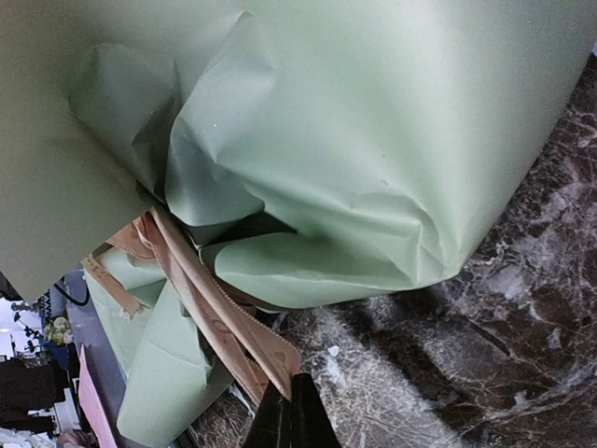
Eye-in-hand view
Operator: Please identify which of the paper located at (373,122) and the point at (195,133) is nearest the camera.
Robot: The paper located at (373,122)
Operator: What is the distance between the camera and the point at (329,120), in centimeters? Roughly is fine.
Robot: 7 centimeters
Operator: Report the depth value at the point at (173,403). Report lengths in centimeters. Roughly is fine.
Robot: 14 centimeters
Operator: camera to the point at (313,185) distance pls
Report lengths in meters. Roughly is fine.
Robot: 0.08 meters
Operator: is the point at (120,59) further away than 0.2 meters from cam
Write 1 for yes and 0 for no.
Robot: 0
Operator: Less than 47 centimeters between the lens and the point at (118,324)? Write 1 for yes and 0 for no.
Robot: 1
